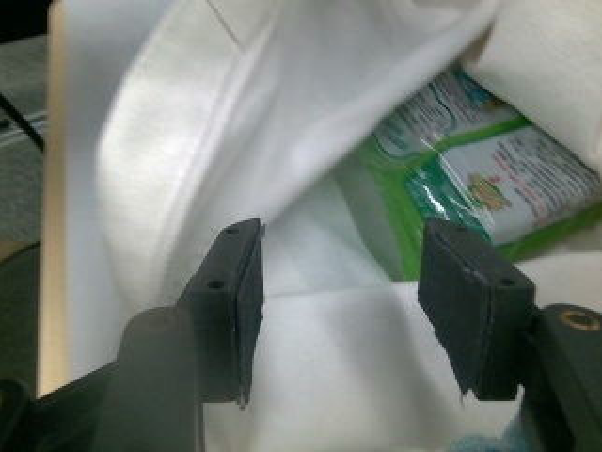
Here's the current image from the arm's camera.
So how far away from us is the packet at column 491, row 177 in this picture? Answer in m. 0.171 m
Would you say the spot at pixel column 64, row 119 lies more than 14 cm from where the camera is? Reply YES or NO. YES
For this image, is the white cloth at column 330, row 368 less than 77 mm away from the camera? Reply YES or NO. NO
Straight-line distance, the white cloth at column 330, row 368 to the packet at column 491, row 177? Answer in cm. 10.3 cm
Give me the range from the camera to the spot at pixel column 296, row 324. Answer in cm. 16.6 cm
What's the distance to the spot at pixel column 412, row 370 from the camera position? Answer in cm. 15.5 cm
